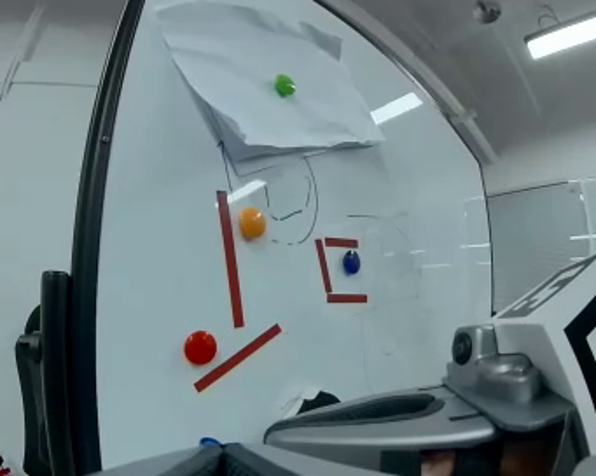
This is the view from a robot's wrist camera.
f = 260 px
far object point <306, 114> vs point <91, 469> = Point <306, 114>.
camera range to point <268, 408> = 9.1 inches.
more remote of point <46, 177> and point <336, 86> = Point <46, 177>.
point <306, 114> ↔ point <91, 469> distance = 17.5 inches.
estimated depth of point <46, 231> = 29.3 inches.
